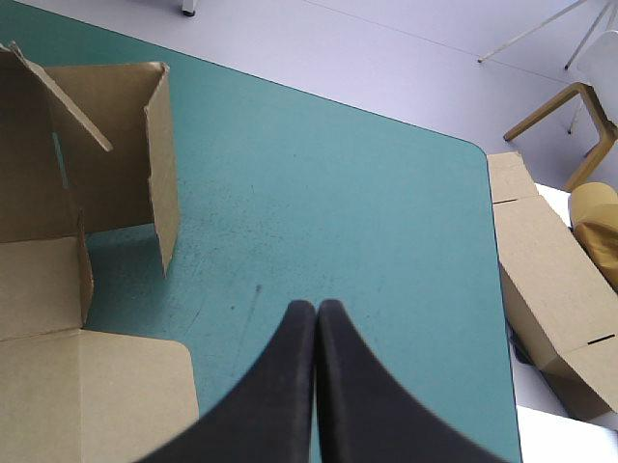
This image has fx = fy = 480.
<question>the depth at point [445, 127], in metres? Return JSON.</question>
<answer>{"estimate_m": 2.277}</answer>
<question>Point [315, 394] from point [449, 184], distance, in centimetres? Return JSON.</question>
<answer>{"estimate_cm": 66.0}</answer>
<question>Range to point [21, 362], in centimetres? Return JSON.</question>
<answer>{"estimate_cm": 43.5}</answer>
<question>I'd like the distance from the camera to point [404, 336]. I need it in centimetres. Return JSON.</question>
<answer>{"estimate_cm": 55.9}</answer>
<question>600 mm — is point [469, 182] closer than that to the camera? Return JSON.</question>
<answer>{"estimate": false}</answer>
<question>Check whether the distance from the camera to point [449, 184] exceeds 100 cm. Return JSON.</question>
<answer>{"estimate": false}</answer>
